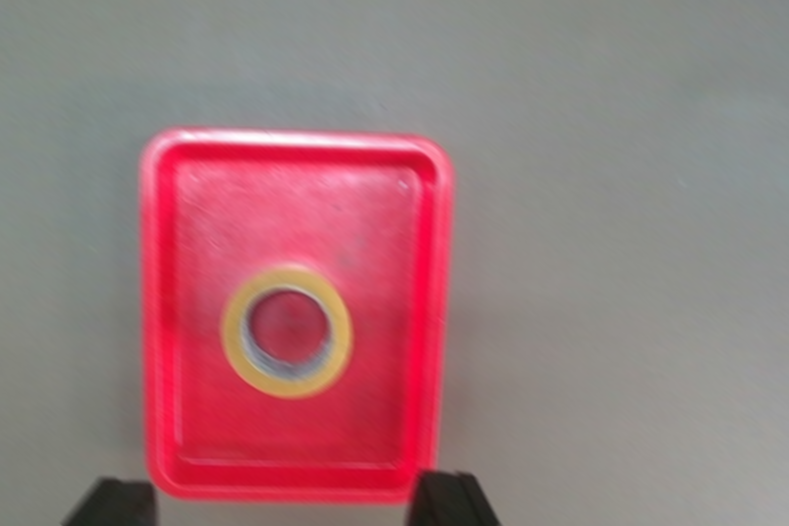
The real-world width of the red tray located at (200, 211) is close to 10 inches.
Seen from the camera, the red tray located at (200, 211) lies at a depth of 21 inches.
